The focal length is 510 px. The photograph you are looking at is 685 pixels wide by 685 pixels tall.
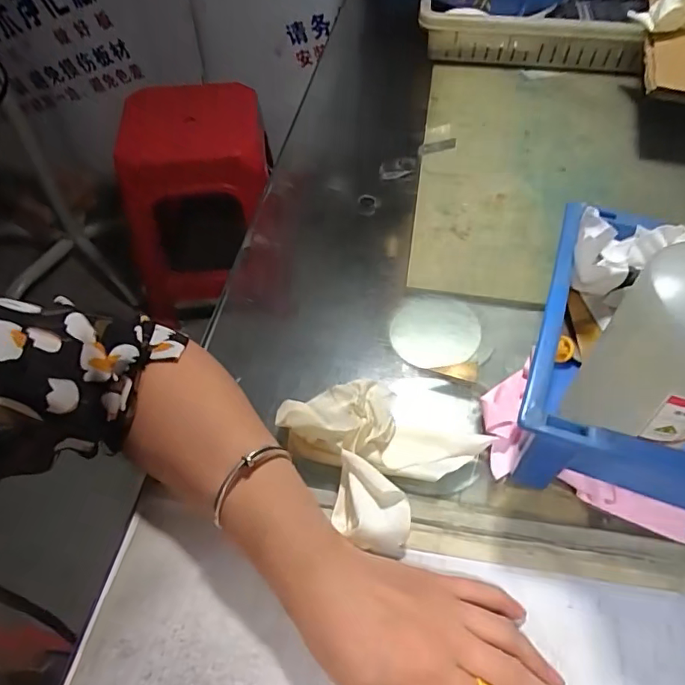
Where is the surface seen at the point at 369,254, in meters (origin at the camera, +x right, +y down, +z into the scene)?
(0.026, -0.085, 0.497)

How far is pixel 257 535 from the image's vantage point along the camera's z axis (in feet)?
0.94

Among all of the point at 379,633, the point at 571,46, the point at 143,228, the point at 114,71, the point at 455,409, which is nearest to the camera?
the point at 379,633

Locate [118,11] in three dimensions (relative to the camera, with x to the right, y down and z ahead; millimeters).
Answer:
(-583, -862, 1340)

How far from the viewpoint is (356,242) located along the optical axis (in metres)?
0.51

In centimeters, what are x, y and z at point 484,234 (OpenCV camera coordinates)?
(14.4, -10.9, 52.0)

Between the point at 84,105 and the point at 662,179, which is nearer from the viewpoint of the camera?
the point at 662,179

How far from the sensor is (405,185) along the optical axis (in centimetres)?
56.3

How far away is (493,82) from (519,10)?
10.2 centimetres

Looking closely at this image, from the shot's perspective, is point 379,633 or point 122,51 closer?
point 379,633

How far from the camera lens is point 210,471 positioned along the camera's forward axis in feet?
1.00

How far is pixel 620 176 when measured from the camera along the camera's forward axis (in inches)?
22.52

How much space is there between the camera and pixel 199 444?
314 mm

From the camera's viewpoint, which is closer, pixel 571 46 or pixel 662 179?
pixel 662 179

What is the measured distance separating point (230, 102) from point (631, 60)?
3.437ft

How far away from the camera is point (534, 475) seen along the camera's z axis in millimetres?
346

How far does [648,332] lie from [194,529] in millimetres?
289

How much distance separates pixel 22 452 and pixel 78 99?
5.492 ft

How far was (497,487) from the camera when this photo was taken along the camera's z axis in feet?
1.21

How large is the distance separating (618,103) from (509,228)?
316 mm

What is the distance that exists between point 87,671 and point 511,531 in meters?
0.26

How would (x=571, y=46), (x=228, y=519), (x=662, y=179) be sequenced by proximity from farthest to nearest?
(x=571, y=46) → (x=662, y=179) → (x=228, y=519)

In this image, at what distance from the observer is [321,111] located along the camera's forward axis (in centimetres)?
145.1
